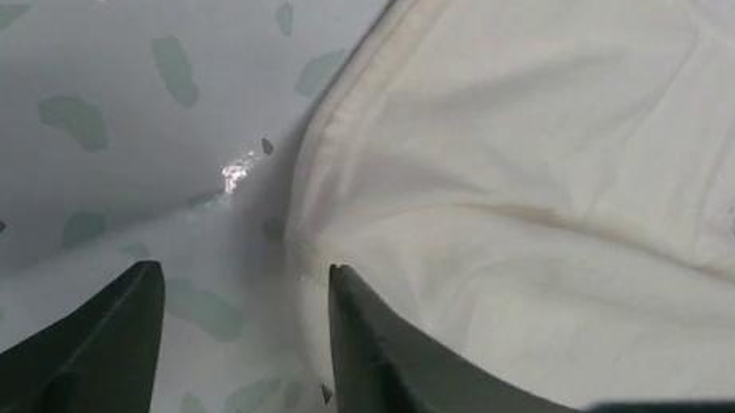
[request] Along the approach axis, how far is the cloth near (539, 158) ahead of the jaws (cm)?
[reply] 7.3
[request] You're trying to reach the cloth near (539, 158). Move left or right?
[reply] right
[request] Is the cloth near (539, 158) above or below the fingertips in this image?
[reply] above
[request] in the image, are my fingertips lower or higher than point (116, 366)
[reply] higher
